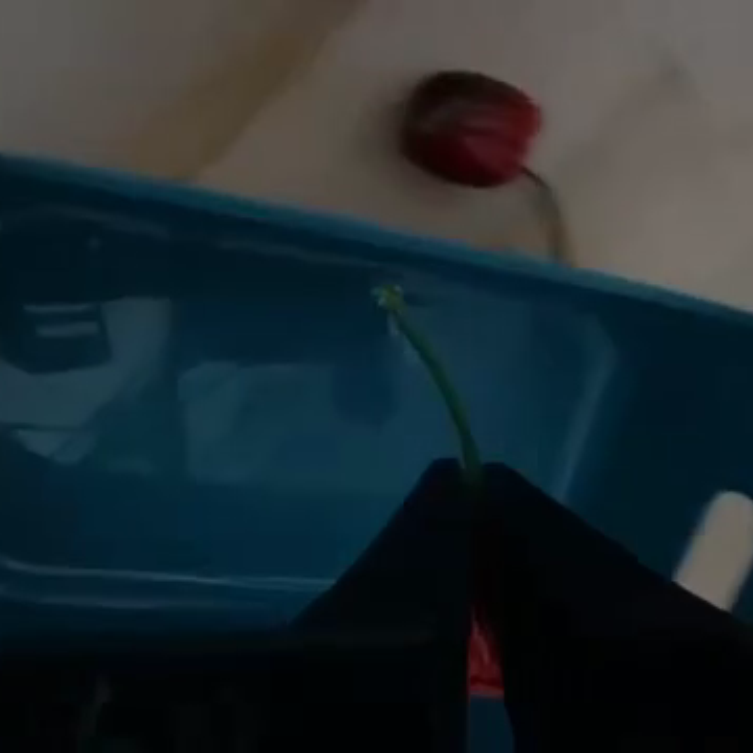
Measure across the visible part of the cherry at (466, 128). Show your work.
True span ~ 1.8 cm
Opposite edges: (448, 180), (486, 76)
Span in pixels = sqrt((486 - 448)**2 + (180 - 76)**2) = 111 px
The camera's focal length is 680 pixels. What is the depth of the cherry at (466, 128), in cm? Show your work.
Distance from the camera = focal length * true span / span in pixels = 680 * 1.8 / 111 = 11.0 cm
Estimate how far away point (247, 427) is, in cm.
13.5
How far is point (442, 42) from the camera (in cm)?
12.0
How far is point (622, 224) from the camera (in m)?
0.143
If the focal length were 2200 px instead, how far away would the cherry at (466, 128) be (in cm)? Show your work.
Distance from the camera = focal length * true span / span in pixels = 2200 * 1.8 / 111 = 35.7 cm
